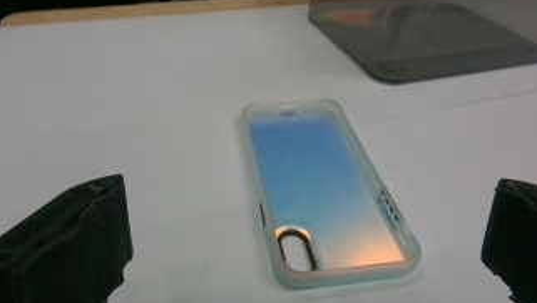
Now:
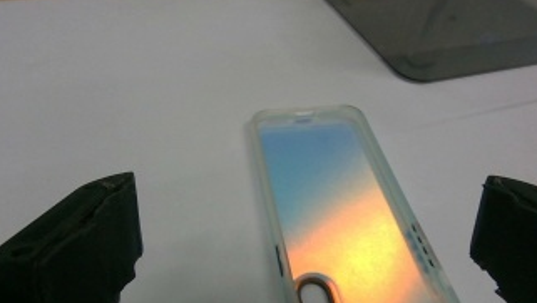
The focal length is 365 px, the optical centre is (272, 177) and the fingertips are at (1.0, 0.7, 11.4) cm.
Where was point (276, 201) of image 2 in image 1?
[262, 172]
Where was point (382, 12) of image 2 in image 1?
[358, 27]
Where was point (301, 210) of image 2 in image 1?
[284, 178]
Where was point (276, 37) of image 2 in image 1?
[266, 51]
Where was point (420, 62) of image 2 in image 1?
[393, 68]
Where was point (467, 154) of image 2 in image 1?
[435, 140]
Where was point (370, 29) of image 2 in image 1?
[349, 42]
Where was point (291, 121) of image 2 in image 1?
[277, 114]
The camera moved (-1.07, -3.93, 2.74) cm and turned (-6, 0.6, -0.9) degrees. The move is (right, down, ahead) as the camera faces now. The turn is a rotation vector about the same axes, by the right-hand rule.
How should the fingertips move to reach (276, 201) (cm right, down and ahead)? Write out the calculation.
Match in image 1: (262, 172)
Lens distortion: small
Without the rotation = (262, 172) rotated by (6, -0.6, 0.9) degrees = (258, 133)
Disparity in y = 133 - 201 = -68 px
Pixels from centre = 133 - 177 = -44 px
Depth = (focal length * move down - pixels from centre * move ahead) / disparity = (365 * (-3.93) - (-44) * 2.74) / (-68) = (-1434.45 - (-120.56)) / (-68) = -1313.89 / (-68) = 19.3 cm
Right of the camera = (x - centre x) * depth / focal length = (276 - 272) * 19.3 / 365 = 0.2 cm
Down from the camera = (y - centre y) * depth / focal length = (201 - 177) * 19.3 / 365 = 1.3 cm
From the fingertips = (right, down, depth) - fingertips = (0.2, 1.3, 19.3) - (1.0, 0.7, 11.4) = (-0.8, 0.6, 7.9) cm
If I closed now, would that point be between the fingertips? no
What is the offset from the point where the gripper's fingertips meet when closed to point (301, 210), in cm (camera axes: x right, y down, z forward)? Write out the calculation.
Match in image 1: (284, 178)
Lens distortion: small
Without the rotation = (284, 178) rotated by (6, -0.6, 0.9) degrees = (281, 140)
Disparity in y = 140 - 210 = -70 px
Pixels from centre = 140 - 177 = -37 px
Depth = (focal length * move down - pixels from centre * move ahead) / disparity = (365 * (-3.93) - (-37) * 2.74) / (-70) = (-1434.45 - (-101.38)) / (-70) = -1333.07 / (-70) = 19.0 cm
Right of the camera = (x - centre x) * depth / focal length = (301 - 272) * 19.0 / 365 = 1.5 cm
Down from the camera = (y - centre y) * depth / focal length = (210 - 177) * 19.0 / 365 = 1.7 cm
From the fingertips = (right, down, depth) - fingertips = (1.5, 1.7, 19.0) - (1.0, 0.7, 11.4) = (0.5, 1.0, 7.6) cm
If I closed now, would that point be between the fingertips? no
